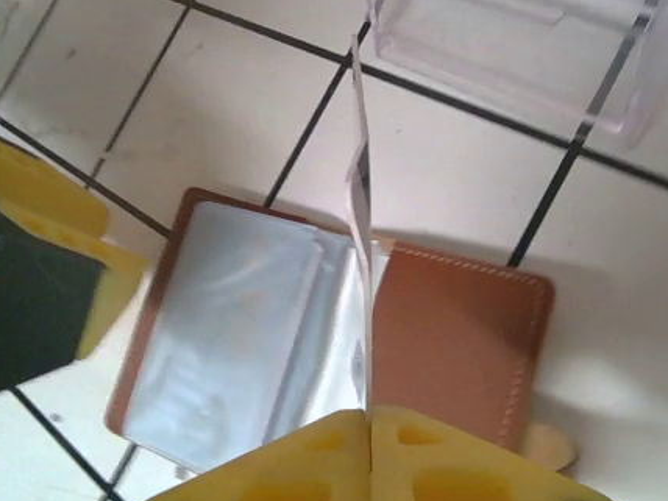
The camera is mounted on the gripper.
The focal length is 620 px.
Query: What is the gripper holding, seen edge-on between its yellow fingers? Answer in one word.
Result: Card
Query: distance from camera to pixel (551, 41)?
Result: 21.3 cm
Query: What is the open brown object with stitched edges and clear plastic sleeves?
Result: A wallet or card holder
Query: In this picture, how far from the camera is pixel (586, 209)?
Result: 19.7 cm
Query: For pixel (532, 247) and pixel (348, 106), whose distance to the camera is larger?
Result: pixel (348, 106)
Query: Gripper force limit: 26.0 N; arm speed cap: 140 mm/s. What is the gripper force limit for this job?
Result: 26.0 N
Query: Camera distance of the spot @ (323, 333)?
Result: 22.2 cm
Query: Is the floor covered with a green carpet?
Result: No, it's tiled.
